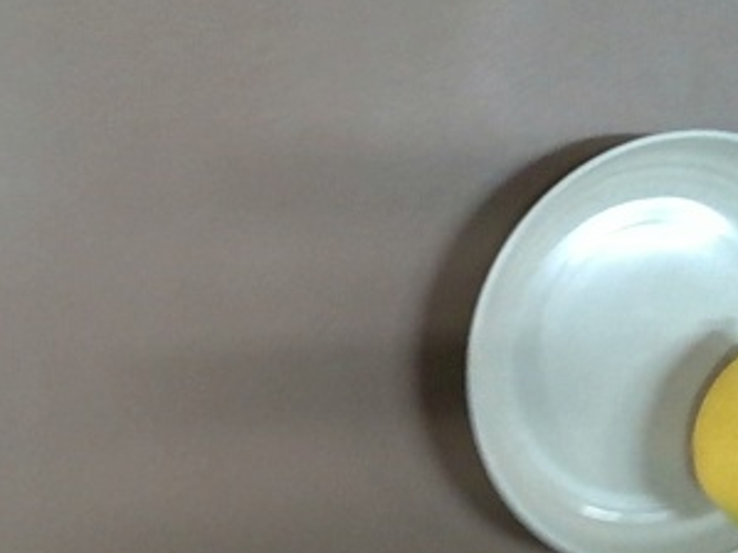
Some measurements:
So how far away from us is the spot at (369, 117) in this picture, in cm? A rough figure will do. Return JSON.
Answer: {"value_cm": 41}
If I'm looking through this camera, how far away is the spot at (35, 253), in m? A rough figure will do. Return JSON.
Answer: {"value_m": 0.38}
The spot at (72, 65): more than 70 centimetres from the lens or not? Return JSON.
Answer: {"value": false}
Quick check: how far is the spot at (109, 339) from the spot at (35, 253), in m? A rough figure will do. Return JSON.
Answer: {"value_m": 0.05}
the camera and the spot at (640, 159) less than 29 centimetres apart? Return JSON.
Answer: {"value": false}
